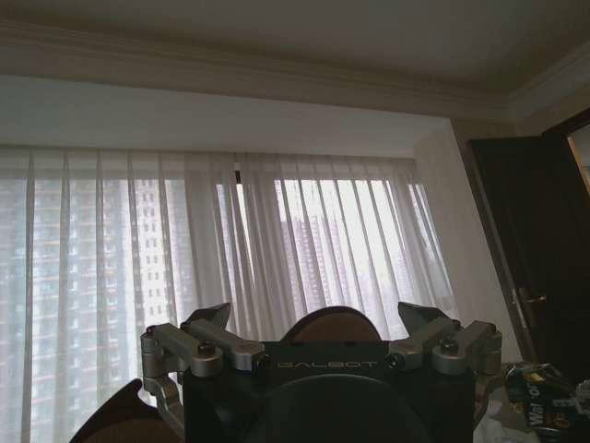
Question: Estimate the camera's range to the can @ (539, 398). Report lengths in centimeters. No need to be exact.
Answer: 58

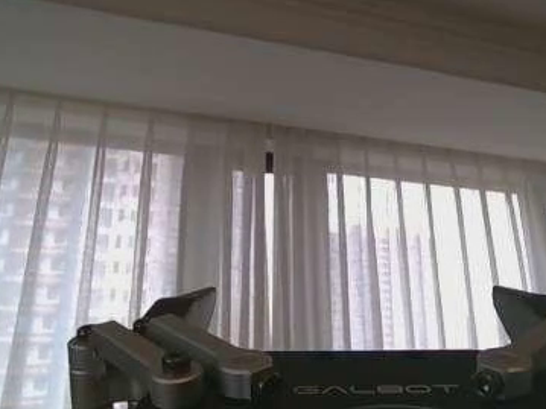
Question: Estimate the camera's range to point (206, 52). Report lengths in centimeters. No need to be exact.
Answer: 210

